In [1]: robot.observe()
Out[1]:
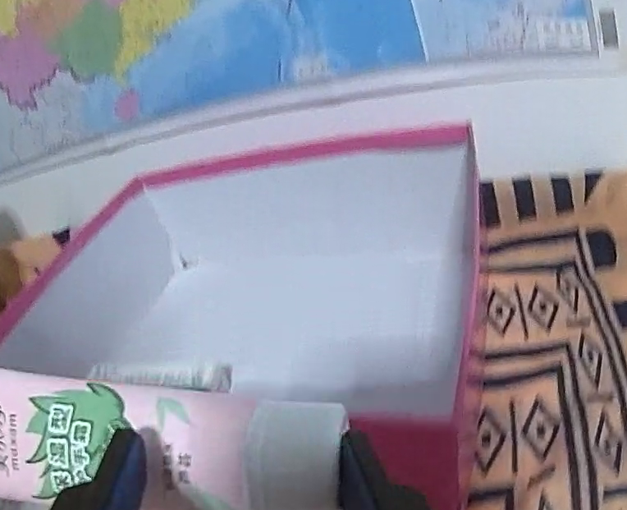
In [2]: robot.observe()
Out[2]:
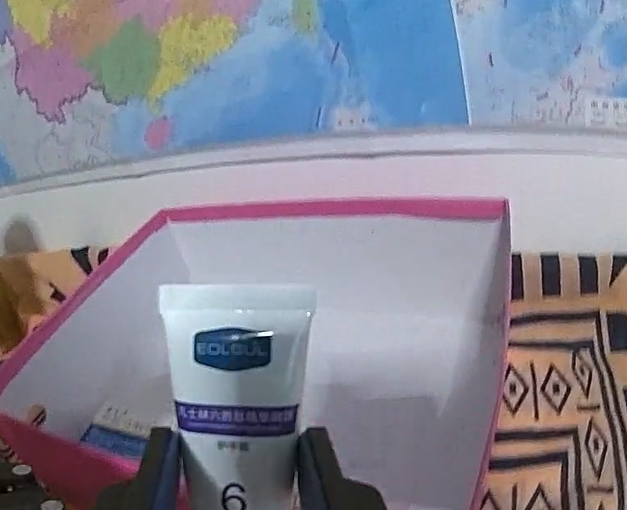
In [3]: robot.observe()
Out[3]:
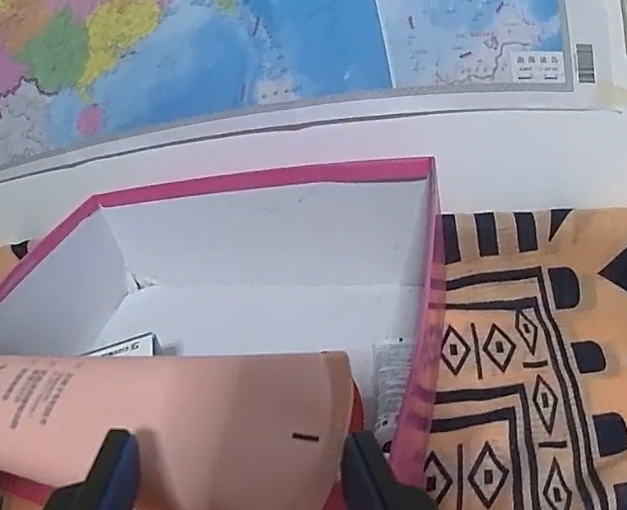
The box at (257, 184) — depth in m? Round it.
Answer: The box at (257, 184) lies at roughly 0.37m from the camera.
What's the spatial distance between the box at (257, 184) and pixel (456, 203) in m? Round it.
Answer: In the real scene, the box at (257, 184) and pixel (456, 203) are separated by 0.15m, point to point.
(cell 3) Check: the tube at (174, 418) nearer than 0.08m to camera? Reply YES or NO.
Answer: NO
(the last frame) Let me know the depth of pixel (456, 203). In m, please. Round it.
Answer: Looking through the camera, pixel (456, 203) is about 0.38m away.
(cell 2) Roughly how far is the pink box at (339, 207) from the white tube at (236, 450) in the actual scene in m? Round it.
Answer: In the real scene, the pink box at (339, 207) and the white tube at (236, 450) are separated by 0.28m, point to point.
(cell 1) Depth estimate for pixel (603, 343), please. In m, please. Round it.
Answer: Pixel (603, 343) sits 0.28m from the camera.
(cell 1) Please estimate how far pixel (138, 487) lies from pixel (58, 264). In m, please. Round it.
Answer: A straight line from pixel (138, 487) to pixel (58, 264) would be 0.30m long.
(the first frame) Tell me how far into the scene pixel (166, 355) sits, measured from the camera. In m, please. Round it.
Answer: By my estimate, pixel (166, 355) is 0.38m from the camera.
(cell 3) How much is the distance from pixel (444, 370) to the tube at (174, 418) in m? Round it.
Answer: Between pixel (444, 370) and the tube at (174, 418), the distance is 0.23m.
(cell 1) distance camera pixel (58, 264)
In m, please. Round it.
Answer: Pixel (58, 264) appears at a camera distance of 0.34m.
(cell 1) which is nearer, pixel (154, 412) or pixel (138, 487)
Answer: The nearer to the camera, of pixel (154, 412) and pixel (138, 487), is pixel (138, 487).
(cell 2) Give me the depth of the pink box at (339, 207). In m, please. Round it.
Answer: The depth of the pink box at (339, 207) is 0.37m.
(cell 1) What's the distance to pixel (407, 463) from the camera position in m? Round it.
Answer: Pixel (407, 463) sits 0.16m from the camera.
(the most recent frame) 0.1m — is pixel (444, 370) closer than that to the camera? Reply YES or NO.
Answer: NO
